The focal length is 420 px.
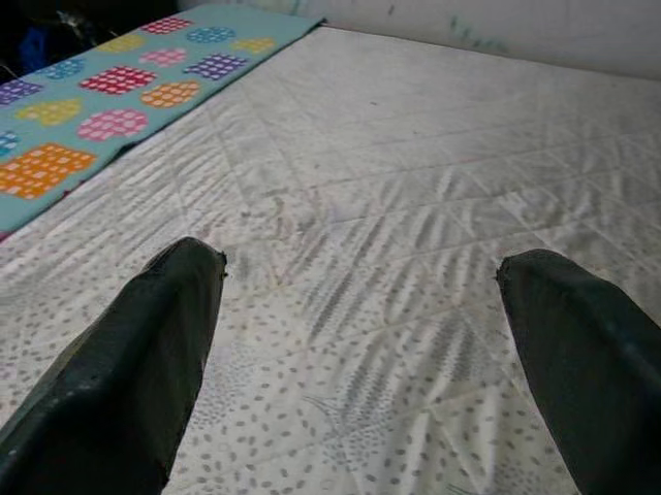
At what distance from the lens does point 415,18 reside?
118.8 centimetres

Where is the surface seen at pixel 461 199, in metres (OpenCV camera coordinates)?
(0.206, -0.069, 0.664)

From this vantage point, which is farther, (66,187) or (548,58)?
(548,58)

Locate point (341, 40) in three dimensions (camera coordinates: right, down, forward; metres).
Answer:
(0.032, -0.571, 1.188)

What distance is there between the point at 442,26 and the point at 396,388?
3.553 ft

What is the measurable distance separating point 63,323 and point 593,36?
1256 mm

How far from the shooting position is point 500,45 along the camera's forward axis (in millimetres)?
1138

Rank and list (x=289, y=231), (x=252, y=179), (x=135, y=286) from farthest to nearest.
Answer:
(x=252, y=179) → (x=289, y=231) → (x=135, y=286)

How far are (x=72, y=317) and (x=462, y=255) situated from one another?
0.490m

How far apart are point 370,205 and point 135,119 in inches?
20.54

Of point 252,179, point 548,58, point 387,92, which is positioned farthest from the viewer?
point 548,58

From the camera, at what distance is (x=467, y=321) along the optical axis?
1.619 ft

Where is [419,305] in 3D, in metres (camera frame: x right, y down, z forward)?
(0.108, 0.075, 0.508)

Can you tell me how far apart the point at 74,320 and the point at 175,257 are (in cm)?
49.0

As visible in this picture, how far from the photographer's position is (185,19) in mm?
1274

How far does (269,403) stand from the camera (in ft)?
1.364

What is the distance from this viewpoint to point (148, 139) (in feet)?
2.570

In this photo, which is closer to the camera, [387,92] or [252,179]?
[252,179]

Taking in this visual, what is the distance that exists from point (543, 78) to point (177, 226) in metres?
0.920

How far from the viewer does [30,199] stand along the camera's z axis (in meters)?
0.646

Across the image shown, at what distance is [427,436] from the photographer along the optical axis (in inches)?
15.60

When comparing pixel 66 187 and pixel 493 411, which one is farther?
pixel 66 187

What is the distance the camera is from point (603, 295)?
0.074m
